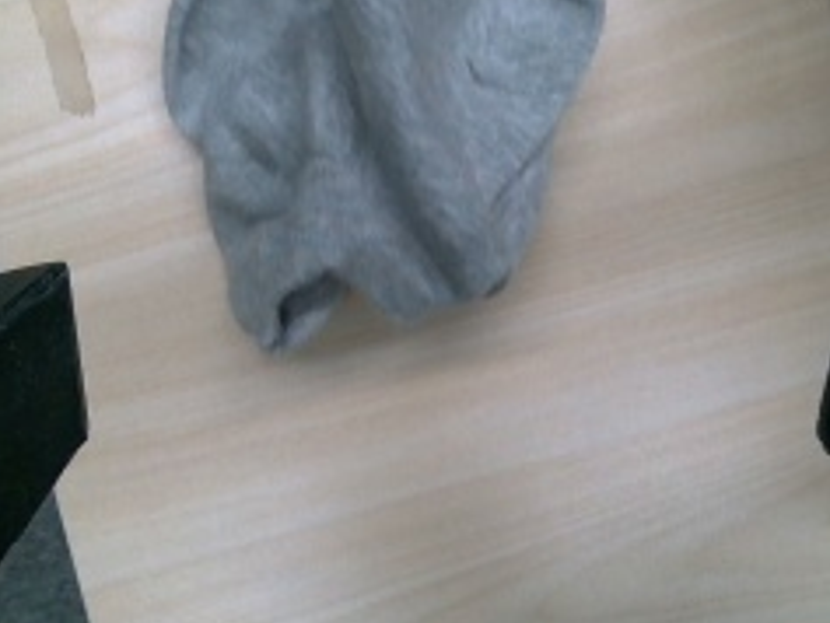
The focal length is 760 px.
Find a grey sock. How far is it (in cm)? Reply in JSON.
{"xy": [386, 33], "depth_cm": 15.0}
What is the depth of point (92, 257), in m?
0.200
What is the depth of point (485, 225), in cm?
15.7
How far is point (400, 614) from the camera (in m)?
0.196
